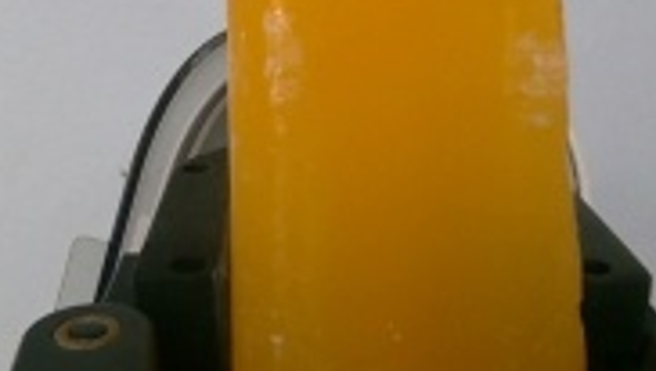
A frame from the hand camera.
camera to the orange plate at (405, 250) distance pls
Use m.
0.075 m
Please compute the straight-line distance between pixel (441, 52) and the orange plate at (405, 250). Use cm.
2.0 cm
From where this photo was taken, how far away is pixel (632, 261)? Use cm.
8.6 cm
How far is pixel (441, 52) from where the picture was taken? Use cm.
7.8 cm
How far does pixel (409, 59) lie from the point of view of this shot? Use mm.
78 mm
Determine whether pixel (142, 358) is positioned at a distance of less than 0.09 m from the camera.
yep
